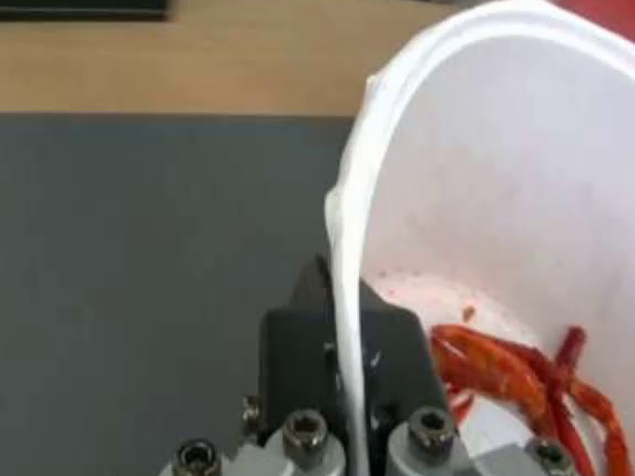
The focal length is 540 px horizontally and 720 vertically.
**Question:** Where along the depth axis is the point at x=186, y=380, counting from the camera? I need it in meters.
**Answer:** about 0.316 meters

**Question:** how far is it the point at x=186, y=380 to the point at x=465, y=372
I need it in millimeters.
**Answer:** about 174 millimeters

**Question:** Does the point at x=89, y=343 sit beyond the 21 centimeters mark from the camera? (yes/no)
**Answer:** yes

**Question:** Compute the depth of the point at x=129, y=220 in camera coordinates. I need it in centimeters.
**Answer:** about 38.0 centimeters

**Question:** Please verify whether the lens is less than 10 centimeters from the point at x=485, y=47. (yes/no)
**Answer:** no

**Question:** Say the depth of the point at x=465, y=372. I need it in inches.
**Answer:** about 8.2 inches

